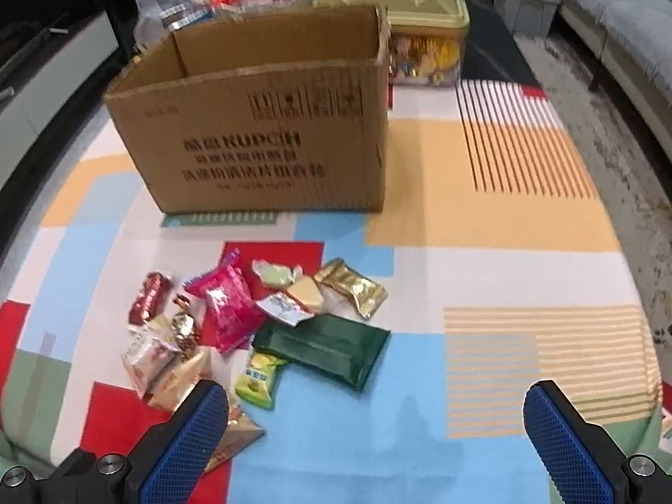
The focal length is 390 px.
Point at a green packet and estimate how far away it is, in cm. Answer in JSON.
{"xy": [337, 347], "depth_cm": 27.4}
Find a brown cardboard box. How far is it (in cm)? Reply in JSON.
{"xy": [263, 111], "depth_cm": 25.5}
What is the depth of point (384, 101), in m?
0.26
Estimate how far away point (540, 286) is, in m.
0.31
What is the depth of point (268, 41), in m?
0.34
